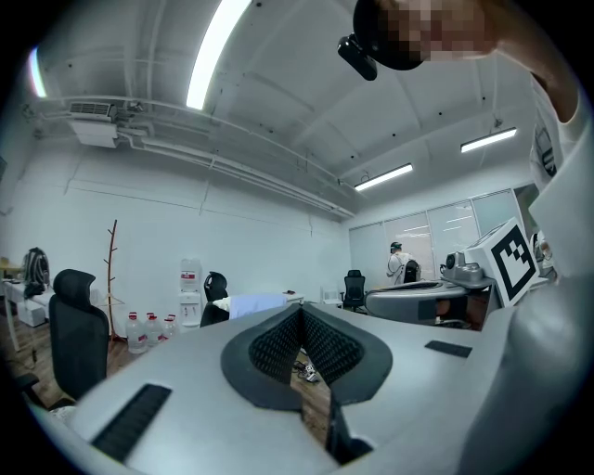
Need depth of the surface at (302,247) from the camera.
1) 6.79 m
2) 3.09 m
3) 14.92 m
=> 2) 3.09 m
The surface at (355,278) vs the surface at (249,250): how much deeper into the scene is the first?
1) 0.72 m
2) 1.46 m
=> 1) 0.72 m
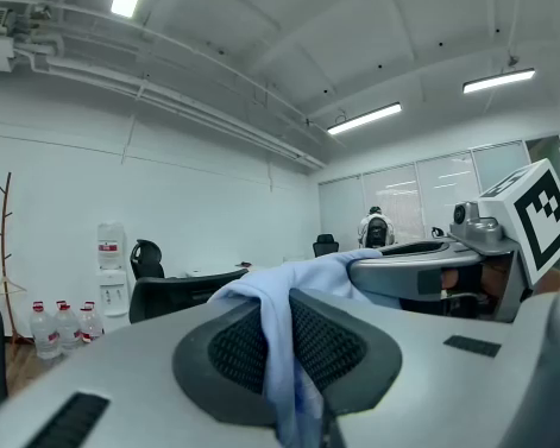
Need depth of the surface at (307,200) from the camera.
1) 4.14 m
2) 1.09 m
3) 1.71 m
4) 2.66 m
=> 1) 4.14 m
